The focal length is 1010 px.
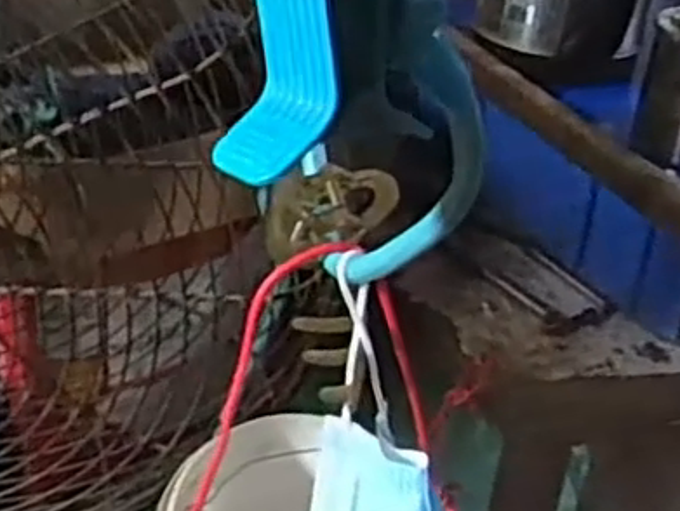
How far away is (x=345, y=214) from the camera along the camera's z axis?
0.326 metres

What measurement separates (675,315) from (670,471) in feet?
1.942

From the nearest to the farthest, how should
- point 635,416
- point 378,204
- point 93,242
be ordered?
point 378,204
point 93,242
point 635,416

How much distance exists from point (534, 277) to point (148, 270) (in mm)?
340

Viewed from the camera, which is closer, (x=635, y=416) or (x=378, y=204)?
(x=378, y=204)

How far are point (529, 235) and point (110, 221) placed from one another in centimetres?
42.3

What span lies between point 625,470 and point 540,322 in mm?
644

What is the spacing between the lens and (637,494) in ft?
4.657

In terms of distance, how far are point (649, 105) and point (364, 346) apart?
0.533m

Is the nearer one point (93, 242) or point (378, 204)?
point (378, 204)

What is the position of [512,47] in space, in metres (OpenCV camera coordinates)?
(0.154, -0.187, 0.899)

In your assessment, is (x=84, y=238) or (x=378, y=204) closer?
(x=378, y=204)

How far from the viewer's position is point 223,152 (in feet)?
0.809

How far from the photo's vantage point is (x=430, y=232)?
0.303 meters

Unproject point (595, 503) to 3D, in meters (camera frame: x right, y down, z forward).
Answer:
(0.354, 0.342, 1.471)

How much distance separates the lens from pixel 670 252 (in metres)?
0.810

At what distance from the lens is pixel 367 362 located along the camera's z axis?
339 millimetres

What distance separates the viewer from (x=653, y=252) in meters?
0.829

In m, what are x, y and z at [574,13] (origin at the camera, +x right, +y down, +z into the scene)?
(0.194, -0.202, 0.831)

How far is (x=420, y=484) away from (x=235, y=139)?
0.136m

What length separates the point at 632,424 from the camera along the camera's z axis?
4.544 feet

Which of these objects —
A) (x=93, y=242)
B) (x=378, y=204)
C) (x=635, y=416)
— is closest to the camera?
(x=378, y=204)

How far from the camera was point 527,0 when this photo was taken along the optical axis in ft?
2.893
